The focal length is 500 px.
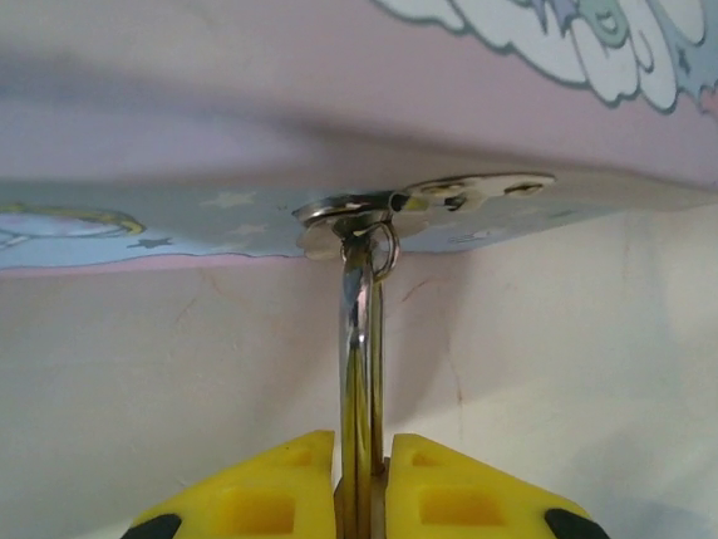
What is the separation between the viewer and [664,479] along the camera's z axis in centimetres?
22.4

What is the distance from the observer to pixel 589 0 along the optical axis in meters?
0.07

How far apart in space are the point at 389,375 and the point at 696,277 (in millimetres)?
253

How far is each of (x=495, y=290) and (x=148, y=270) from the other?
112 millimetres

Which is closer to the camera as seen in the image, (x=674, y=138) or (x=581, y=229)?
(x=674, y=138)

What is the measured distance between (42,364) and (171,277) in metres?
0.03

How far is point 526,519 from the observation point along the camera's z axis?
6.2 centimetres

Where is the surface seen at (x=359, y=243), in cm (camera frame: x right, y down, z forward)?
(0.0, -0.4, 7.1)

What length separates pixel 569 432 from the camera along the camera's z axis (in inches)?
7.11

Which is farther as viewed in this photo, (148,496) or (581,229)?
(581,229)

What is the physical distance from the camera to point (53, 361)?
0.276ft

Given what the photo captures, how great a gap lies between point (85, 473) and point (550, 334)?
15.5 cm

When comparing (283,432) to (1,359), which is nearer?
(1,359)

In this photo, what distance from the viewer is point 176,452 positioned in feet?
0.31

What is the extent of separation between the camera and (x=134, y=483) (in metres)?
0.09

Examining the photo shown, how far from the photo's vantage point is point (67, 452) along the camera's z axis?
0.272 ft

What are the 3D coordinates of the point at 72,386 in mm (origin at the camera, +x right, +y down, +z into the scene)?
(-50, 20, 85)
